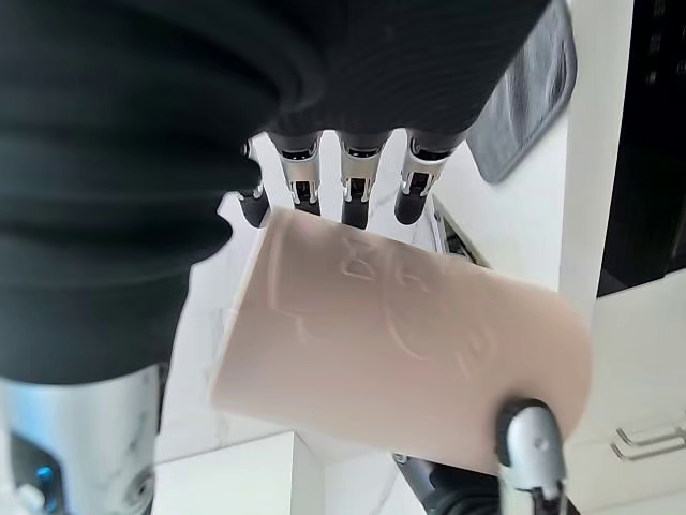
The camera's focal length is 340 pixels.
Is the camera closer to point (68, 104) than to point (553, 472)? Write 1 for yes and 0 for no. 1
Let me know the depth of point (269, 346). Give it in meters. 0.129 m
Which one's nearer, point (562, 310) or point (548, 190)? Point (562, 310)
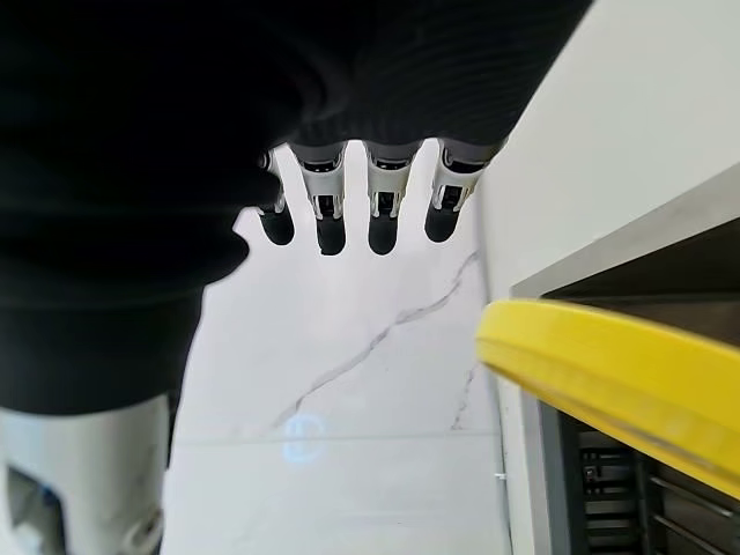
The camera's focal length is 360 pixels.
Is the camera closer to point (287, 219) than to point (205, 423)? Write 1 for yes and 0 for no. 1
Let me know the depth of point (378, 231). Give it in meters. 0.175 m
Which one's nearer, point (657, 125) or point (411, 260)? Point (657, 125)
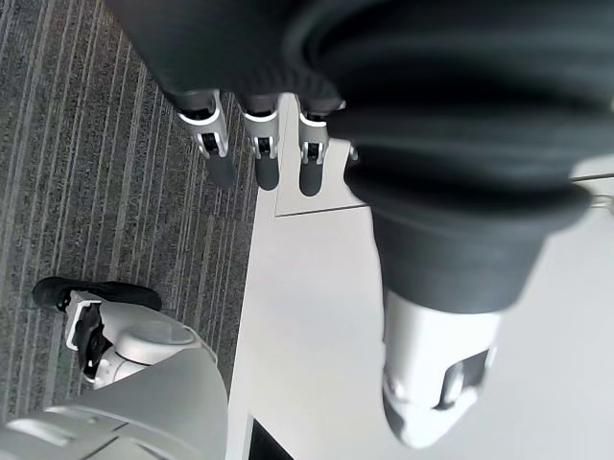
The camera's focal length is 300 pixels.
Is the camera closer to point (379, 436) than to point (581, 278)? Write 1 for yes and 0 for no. 0
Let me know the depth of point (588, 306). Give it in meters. 0.223 m
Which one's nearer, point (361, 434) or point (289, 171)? Point (361, 434)
